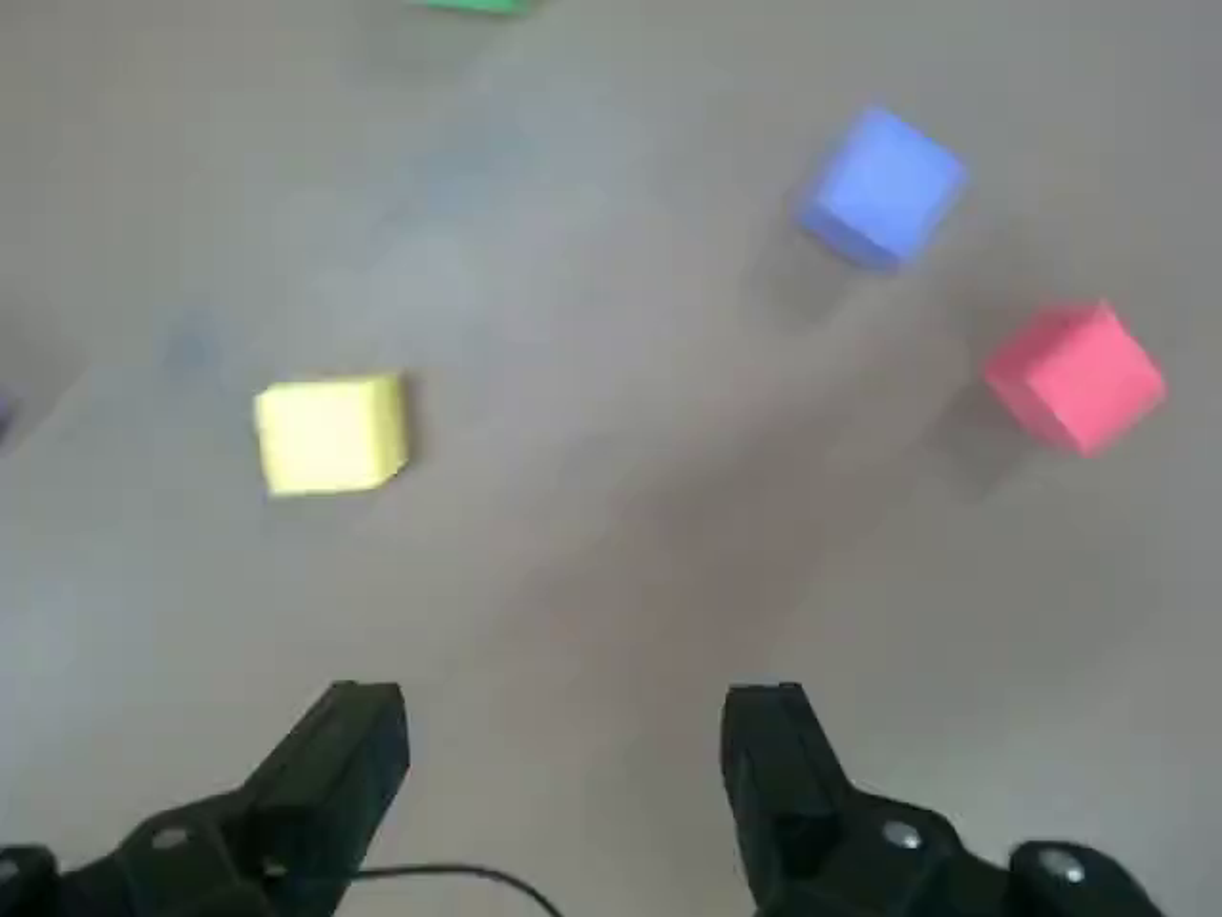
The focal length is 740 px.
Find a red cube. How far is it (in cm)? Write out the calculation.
Pixel: (1075, 377)
Edges: (1031, 323), (1121, 432)
Span in the image = √((1121 - 1031)² + (432 - 323)²) = 141 px
Real span ≈ 8.5 cm
Depth = focal length × real span / span in the image = 740 × 8.5 / 141 = 44.6 cm
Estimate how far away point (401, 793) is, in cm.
53.4
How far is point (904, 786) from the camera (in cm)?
54.2
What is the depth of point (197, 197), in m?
0.45
